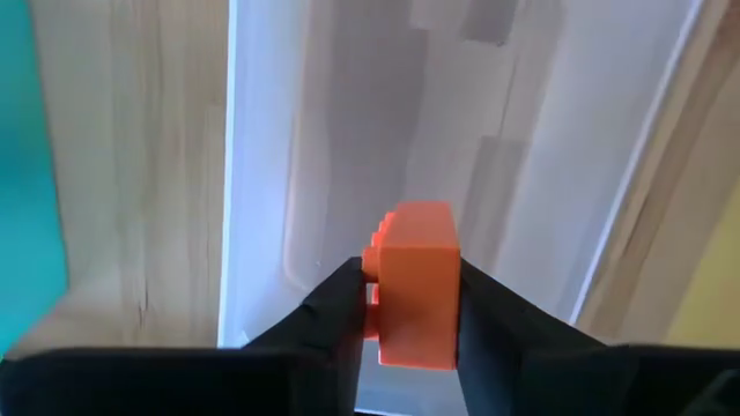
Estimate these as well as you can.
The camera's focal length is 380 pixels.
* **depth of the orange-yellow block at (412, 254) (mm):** 84
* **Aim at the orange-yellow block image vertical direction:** up
